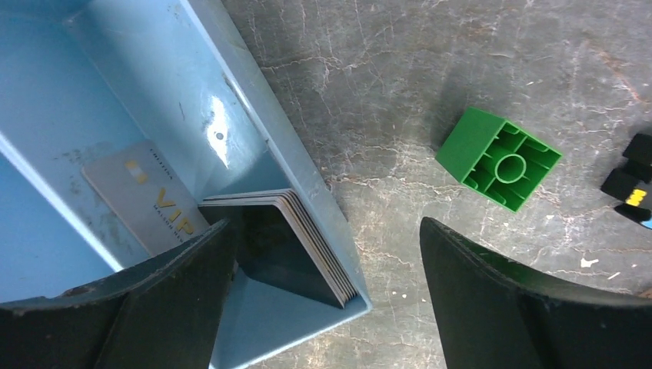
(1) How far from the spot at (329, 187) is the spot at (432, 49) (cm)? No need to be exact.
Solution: 9 centimeters.
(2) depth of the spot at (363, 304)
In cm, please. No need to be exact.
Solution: 13 centimeters.
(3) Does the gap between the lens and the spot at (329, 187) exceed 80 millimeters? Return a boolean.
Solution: True
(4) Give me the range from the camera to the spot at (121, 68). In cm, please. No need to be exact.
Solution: 16 centimeters.
